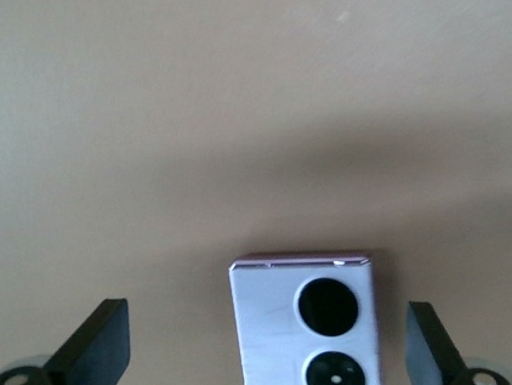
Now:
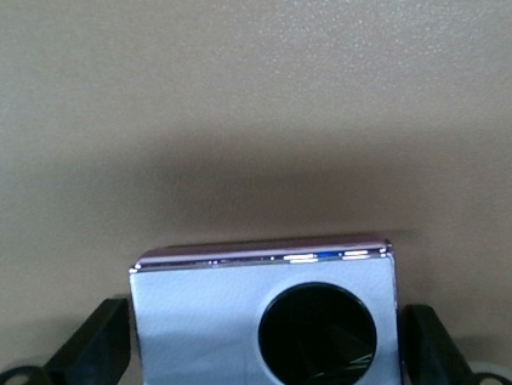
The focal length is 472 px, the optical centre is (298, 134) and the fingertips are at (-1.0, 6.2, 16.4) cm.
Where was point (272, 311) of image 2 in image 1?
[303, 292]
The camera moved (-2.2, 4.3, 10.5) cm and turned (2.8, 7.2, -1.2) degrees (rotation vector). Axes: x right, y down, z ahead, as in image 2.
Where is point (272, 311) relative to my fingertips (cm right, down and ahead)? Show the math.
Same point in image 1: (303, 292)
Lens distortion: small
With the camera's turn undone = (303, 292) rotated by (-2.8, -7.2, 1.2) degrees = (239, 319)
Shift in x = 239 - 272 = -33 px
Pixels from centre = 239 - 298 = -59 px
Depth = (focal length * move right - pixels from centre * move ahead) / shift = (472 * (-2.2) - (-59) * 10.5) / (-33) = (-1038.4 - (-619.5)) / (-33) = -418.9 / (-33) = 12.7 cm
Right of the camera = (x - centre x) * depth / focal length = (272 - 298) * 12.7 / 472 = -0.7 cm
Down from the camera = (y - centre y) * depth / focal length = (311 - 134) * 12.7 / 472 = 4.8 cm
Offset = (right, down, depth) - fingertips = (-0.7, 4.8, 12.7) - (-1.0, 6.2, 16.4) = (0.3, -1.4, -3.7) cm
Between the fingers? maybe
